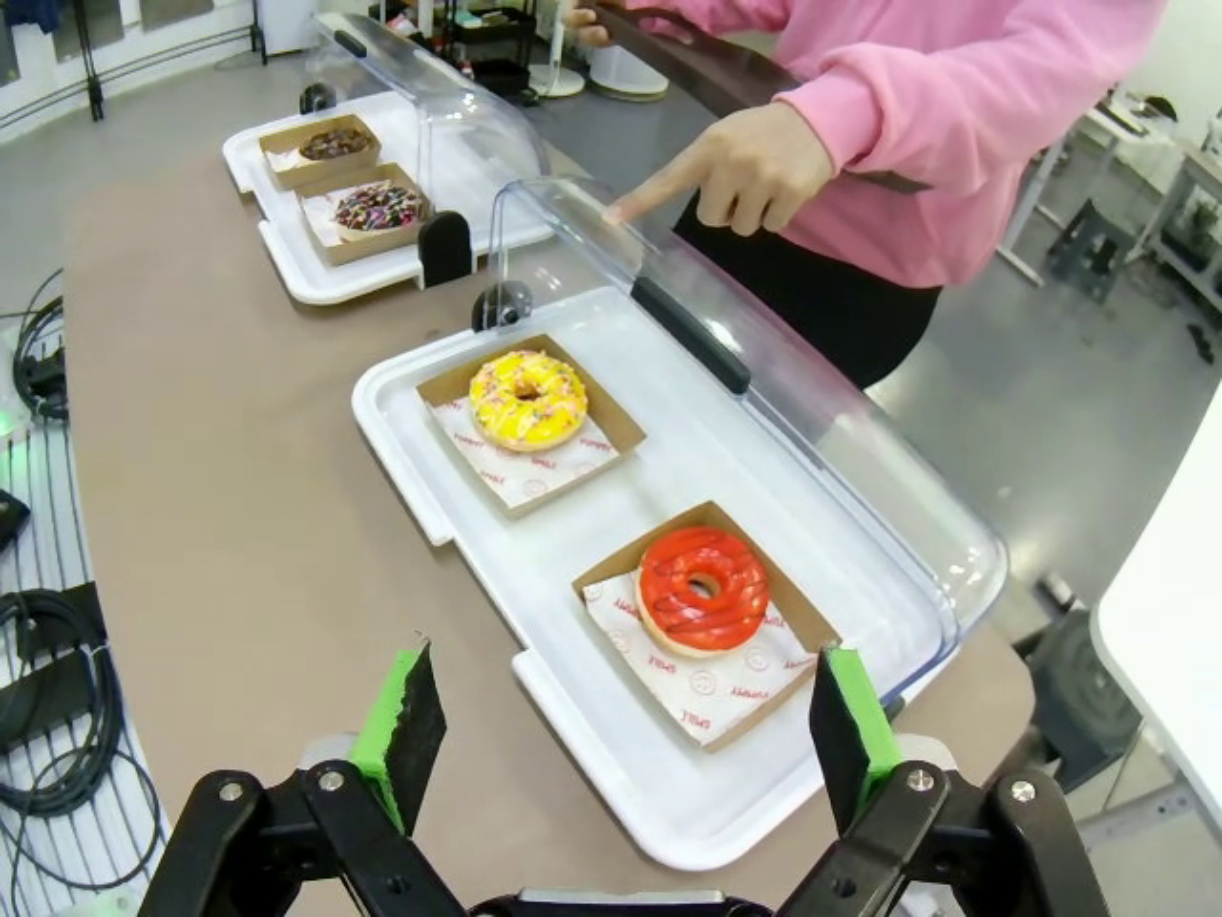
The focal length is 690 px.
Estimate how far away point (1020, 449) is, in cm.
204.8
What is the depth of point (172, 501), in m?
0.47
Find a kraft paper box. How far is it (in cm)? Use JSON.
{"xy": [722, 696], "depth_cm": 44.0}
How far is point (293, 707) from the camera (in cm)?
40.1
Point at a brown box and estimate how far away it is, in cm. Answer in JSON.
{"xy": [799, 612], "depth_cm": 46.8}
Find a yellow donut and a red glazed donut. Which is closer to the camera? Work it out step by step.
Yellow donut: at (527, 396), depth ≈ 55.2 cm
Red glazed donut: at (701, 587), depth ≈ 47.1 cm
Depths: 47.1 < 55.2
Closer: red glazed donut
